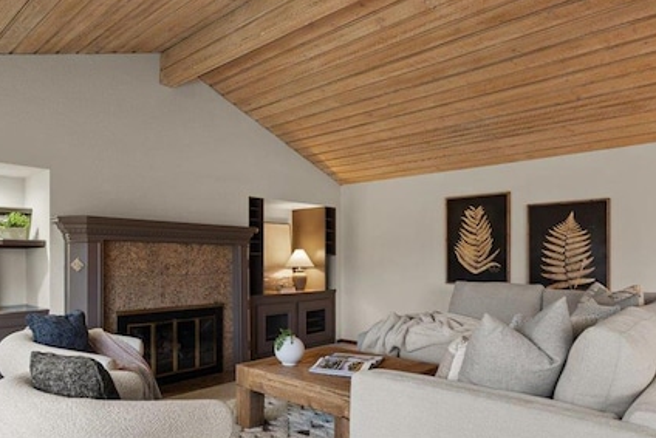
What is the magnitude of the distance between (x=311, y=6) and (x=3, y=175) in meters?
3.13

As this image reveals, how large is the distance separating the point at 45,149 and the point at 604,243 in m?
5.29

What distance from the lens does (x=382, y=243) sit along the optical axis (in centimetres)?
664

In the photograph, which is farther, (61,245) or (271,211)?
(271,211)

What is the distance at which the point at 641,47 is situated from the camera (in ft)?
11.9

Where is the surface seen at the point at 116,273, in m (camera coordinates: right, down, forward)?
(-1.89, 0.49, 4.11)

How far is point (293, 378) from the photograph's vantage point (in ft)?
9.67

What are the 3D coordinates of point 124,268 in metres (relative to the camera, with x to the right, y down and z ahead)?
(-1.84, 0.45, 4.17)

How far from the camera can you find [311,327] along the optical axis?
6.34m

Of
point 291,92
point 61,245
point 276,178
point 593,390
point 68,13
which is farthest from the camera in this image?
point 276,178

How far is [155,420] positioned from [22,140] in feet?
10.8

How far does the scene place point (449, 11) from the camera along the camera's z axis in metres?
3.63

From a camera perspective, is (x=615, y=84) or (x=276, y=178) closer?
(x=615, y=84)

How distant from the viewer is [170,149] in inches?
194

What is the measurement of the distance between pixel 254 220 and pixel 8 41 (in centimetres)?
304

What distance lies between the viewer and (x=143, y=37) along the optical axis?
13.8 ft

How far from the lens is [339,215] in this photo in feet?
23.1

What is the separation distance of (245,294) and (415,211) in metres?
2.52

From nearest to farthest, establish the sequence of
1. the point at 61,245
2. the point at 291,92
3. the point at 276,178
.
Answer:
the point at 61,245
the point at 291,92
the point at 276,178

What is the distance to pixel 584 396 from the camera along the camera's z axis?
65.3 inches

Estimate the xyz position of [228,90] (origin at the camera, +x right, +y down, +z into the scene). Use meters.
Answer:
(-1.12, -1.40, 5.36)

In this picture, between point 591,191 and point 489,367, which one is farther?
point 591,191

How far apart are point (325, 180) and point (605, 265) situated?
3455 millimetres
